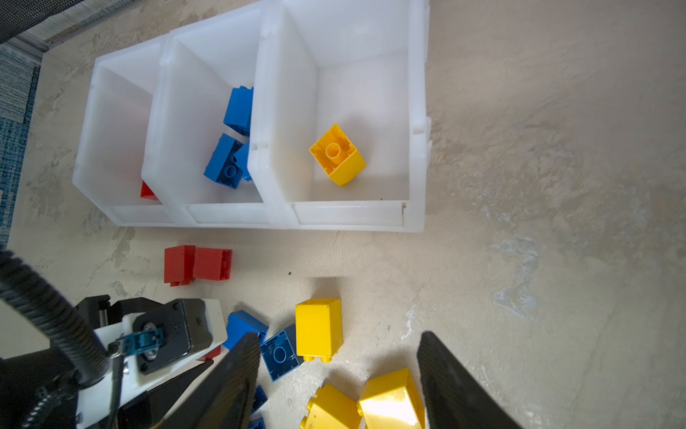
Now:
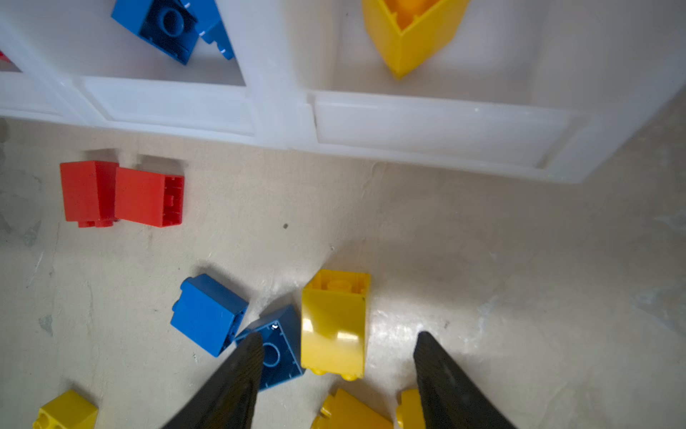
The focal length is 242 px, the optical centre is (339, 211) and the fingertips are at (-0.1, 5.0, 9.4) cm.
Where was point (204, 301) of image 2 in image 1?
[241, 325]
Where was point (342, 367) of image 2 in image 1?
[320, 352]
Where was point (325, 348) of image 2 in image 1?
[309, 341]
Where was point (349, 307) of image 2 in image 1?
[322, 313]
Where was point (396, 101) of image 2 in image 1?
[331, 203]
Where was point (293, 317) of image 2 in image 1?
[293, 326]
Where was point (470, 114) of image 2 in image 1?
[361, 206]
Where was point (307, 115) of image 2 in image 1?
[292, 213]
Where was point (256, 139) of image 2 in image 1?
[270, 225]
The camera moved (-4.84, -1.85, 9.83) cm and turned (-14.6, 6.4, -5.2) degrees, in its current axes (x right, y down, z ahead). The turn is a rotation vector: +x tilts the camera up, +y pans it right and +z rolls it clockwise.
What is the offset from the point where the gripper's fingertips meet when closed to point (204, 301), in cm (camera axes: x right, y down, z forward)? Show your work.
Match in image 1: (241, 325)
Lens distortion: small, but non-square pixels can throw off triangulation
Depth ≈ 15.0 cm
Right of the camera ≈ -8.4 cm
Down from the camera ≈ 5.3 cm
From the fingertips = (right, down, depth) − fingertips = (-8.4, 5.3, 15.0) − (-0.1, 5.0, 9.4) = (-8.3, 0.3, 5.6) cm
Between the fingers? no
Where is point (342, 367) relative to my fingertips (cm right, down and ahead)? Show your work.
Match in image 1: (320, 352)
Lens distortion: small
With the camera's turn undone = (320, 352) rotated by (14.6, -6.4, 5.2) degrees = (287, 277)
Disparity in y = 277 − 367 = -90 px
Pixels from centre = 277 − 211 = 66 px
Depth = (focal length × move down − pixels from centre × move ahead) / disparity = (242 × (-1.85) − 66 × 9.83) / (-90) = (-447.7 − 648.78) / (-90) = -1096.48 / (-90) = 12.2 cm
Right of the camera ≈ 0.2 cm
Down from the camera ≈ 7.4 cm
From the fingertips = (right, down, depth) − fingertips = (0.2, 7.4, 12.2) − (-0.1, 5.0, 9.4) = (0.3, 2.4, 2.8) cm
Between the fingers? no
